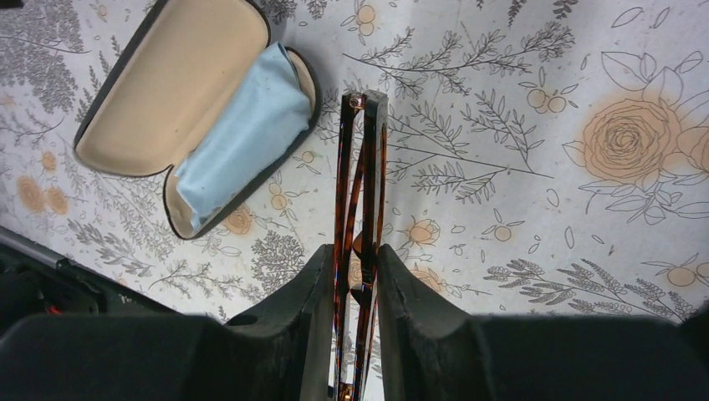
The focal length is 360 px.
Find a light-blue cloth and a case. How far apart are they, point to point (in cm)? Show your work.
Light-blue cloth: at (238, 138), depth ~ 23.2 cm
Case: at (167, 92), depth ~ 23.6 cm
Difference in the image plane ~ 5.8 cm
Depth difference = 23.6 - 23.2 = 0.4 cm
Total distance = sqrt(difference in the image plane**2 + depth difference**2) = sqrt(5.8**2 + 0.4**2) = 5.8 cm
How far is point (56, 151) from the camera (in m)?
0.33
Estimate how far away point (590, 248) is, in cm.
19.8
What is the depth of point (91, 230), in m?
0.35
